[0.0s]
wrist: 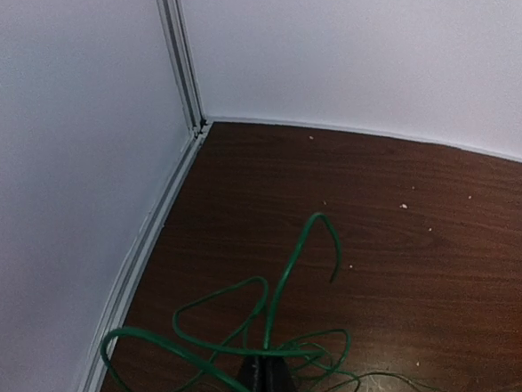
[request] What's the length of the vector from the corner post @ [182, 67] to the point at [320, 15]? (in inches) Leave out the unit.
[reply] 10.7
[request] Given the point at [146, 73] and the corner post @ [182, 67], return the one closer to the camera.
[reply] point at [146, 73]
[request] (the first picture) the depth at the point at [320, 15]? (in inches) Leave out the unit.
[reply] 17.0
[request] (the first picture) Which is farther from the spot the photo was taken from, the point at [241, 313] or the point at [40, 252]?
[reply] point at [241, 313]
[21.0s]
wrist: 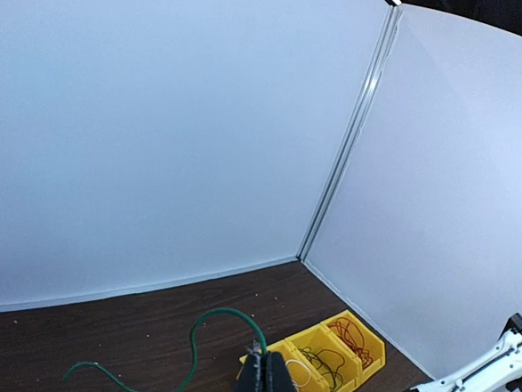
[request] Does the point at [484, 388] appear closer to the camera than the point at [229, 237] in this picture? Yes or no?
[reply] yes
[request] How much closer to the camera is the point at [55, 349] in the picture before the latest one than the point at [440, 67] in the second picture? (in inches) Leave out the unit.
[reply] 17.2
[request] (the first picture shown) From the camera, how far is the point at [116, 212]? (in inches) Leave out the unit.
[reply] 15.7
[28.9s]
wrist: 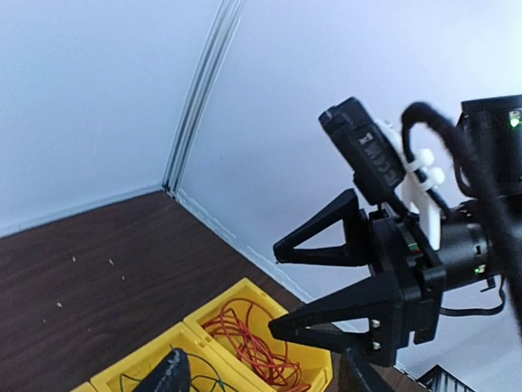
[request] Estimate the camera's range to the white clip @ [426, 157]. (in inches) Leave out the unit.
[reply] 5.4
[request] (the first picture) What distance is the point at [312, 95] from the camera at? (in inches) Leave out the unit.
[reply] 21.8
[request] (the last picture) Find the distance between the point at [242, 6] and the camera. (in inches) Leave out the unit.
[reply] 20.1
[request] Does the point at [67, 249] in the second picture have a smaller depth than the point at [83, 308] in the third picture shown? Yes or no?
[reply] no
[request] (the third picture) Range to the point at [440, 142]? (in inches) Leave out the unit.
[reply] 15.7
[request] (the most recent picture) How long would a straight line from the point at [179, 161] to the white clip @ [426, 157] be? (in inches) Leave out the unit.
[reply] 23.0
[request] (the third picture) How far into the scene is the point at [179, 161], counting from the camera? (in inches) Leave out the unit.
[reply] 25.7
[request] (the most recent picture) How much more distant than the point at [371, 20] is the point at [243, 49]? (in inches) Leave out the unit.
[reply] 5.0
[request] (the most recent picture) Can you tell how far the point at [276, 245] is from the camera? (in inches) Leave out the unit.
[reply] 9.5
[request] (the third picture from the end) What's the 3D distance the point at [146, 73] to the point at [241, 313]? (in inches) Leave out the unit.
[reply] 15.2
